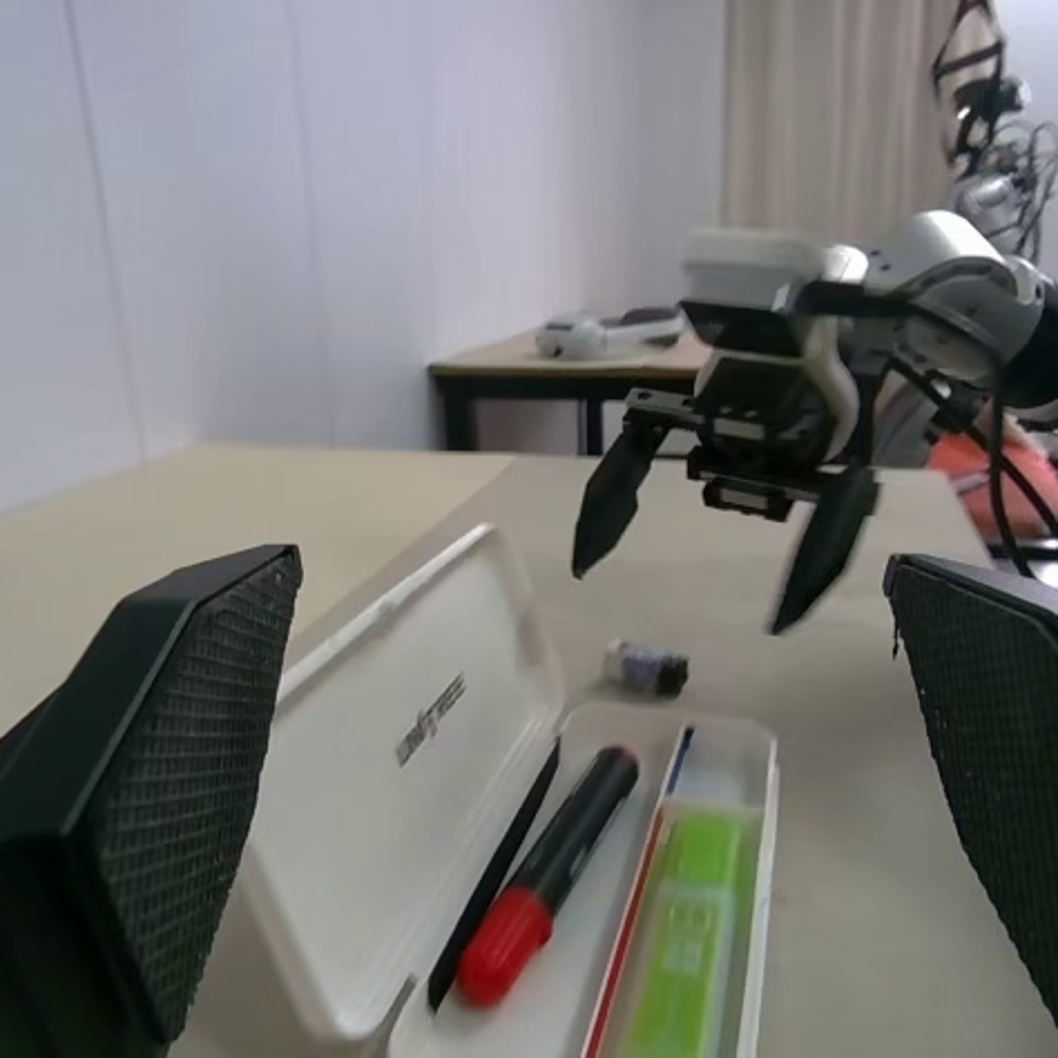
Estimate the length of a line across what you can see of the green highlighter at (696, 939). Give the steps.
Physical span ≈ 2.3 cm
Edges: (654, 932), (731, 945)
Span in the image = √((731 − 654)² + (945 − 932)²) = 78 px
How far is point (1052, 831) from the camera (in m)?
0.071
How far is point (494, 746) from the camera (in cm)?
32.4
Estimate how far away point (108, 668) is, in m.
0.067
